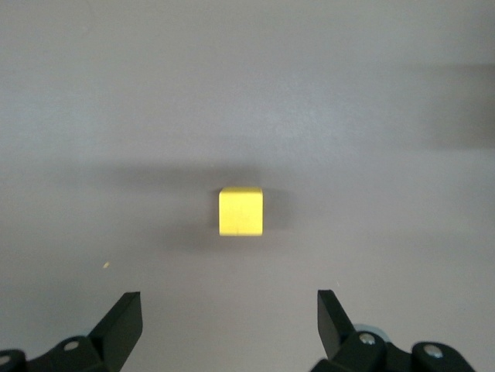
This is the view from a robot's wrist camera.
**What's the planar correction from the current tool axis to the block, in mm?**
right 3 and up 13

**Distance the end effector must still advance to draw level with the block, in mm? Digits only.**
176

